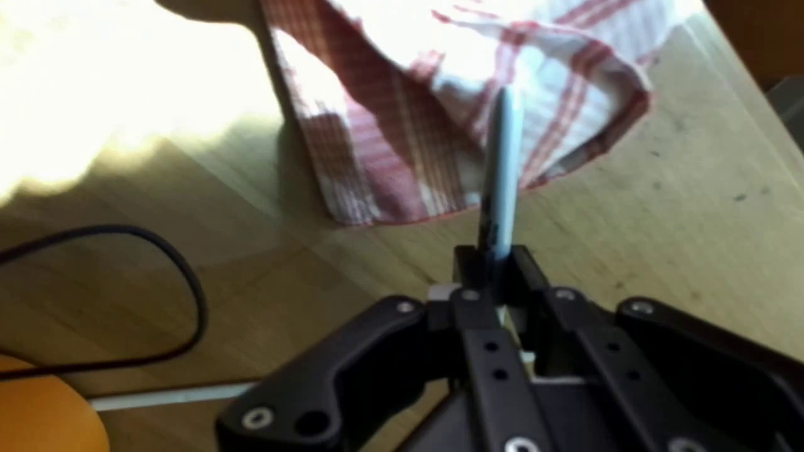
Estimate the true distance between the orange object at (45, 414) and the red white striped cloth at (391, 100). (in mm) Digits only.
217
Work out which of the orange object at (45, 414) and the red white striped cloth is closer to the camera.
red white striped cloth
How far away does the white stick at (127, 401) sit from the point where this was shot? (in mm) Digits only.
243
